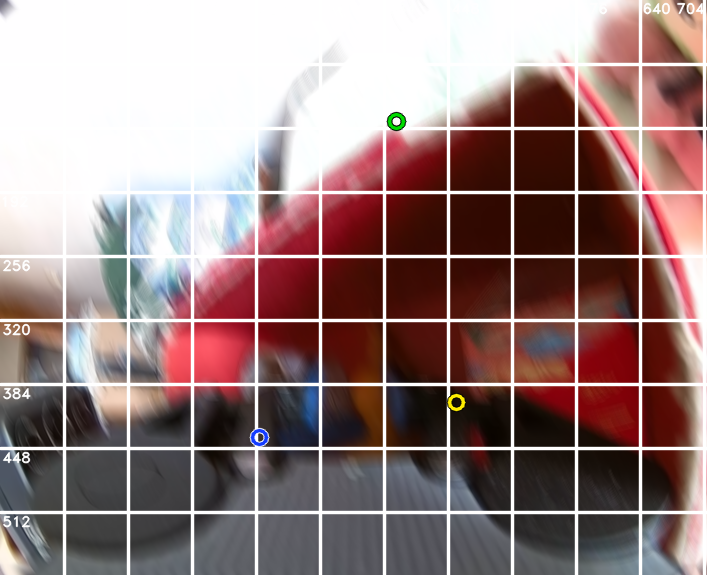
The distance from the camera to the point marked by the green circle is 30 centimetres.
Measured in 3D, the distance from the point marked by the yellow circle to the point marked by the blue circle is 5 centimetres.
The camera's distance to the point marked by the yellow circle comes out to 8 centimetres.
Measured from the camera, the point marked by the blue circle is 7 centimetres away.
